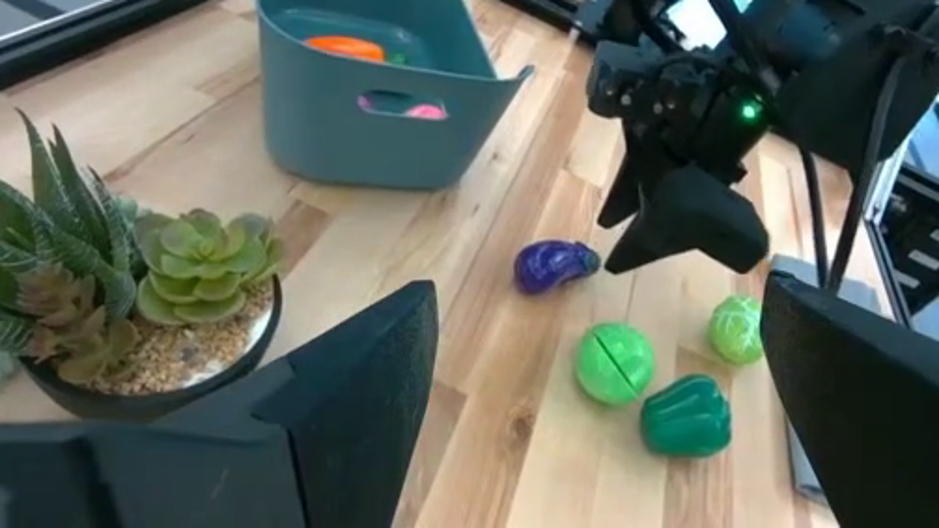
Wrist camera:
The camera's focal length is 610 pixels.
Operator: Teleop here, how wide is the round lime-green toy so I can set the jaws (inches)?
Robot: It measures about 1.9 in.
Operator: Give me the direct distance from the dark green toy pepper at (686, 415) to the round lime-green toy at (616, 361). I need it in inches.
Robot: I get 2.1 in.
